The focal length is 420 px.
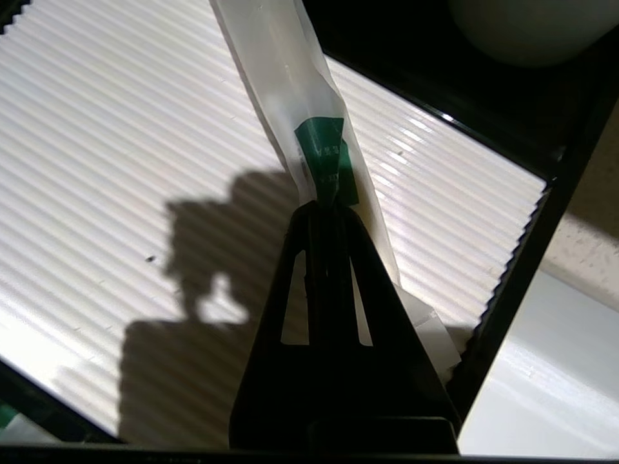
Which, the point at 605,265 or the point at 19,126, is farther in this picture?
the point at 605,265

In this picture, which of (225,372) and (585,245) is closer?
(225,372)

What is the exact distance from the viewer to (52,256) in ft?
0.46

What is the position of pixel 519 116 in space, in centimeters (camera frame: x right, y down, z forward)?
(8.5, -4.7, 17.3)

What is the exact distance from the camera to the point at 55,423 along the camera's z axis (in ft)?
0.42

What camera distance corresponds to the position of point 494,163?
169 mm

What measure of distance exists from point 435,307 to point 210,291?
7.9cm

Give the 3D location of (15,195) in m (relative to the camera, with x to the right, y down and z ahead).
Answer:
(-0.107, -0.013, 0.146)

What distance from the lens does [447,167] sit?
6.56 inches

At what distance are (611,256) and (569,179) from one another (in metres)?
0.09

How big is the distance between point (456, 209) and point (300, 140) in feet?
0.23

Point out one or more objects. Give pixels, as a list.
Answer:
- long slim frosted packet [289,84]

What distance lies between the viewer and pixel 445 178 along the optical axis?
16.5 centimetres

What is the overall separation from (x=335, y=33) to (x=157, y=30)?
0.07 metres

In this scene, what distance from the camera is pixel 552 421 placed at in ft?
1.12

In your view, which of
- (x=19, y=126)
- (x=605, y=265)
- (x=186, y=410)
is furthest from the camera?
(x=605, y=265)

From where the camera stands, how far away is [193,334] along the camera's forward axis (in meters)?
0.14

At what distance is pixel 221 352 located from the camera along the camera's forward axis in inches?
5.45
